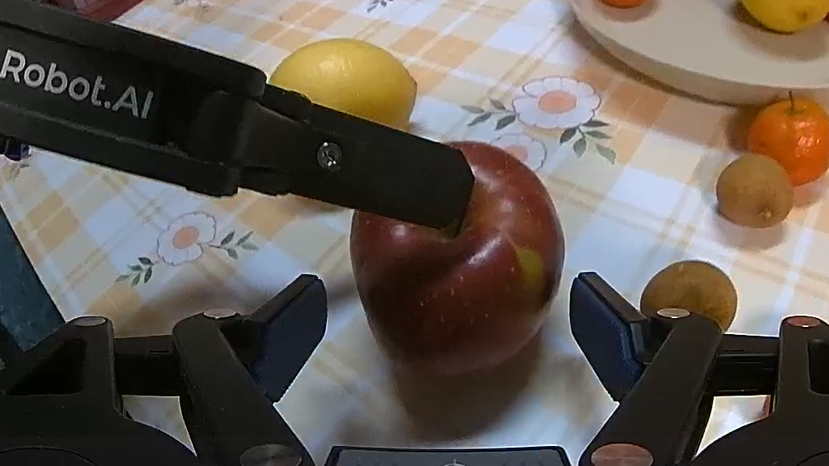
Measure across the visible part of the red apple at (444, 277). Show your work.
Physical size ≈ 5.2 cm
Edges: (373, 330), (551, 199)
Size in pixels = √((551 − 373)² + (330 − 199)²) = 221 px
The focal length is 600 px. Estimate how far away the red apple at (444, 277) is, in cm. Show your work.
Distance = focal length × physical size / size in pixels = 600 × 5.2 / 221 = 14.1 cm
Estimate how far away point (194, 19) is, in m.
0.42
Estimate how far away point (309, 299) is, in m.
0.12
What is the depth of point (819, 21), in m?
0.25
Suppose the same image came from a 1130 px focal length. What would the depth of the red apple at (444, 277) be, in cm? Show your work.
Distance = focal length × physical size / size in pixels = 1130 × 5.2 / 221 = 26.6 cm
